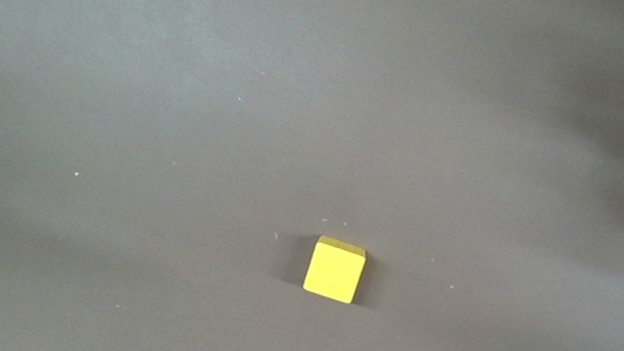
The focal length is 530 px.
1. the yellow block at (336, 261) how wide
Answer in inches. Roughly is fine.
roughly 2in
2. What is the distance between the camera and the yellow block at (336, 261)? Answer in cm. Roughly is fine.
roughly 51cm
